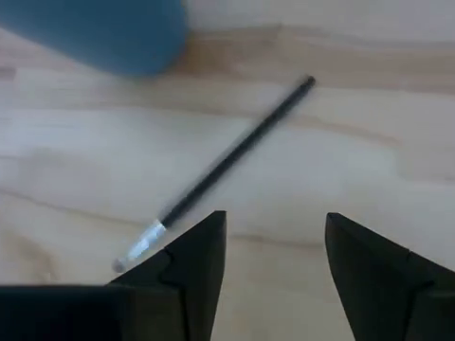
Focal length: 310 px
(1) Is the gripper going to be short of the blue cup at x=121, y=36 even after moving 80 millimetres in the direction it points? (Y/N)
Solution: N
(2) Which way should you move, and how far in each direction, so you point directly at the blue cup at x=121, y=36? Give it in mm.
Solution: 59 to the left, then 63 up
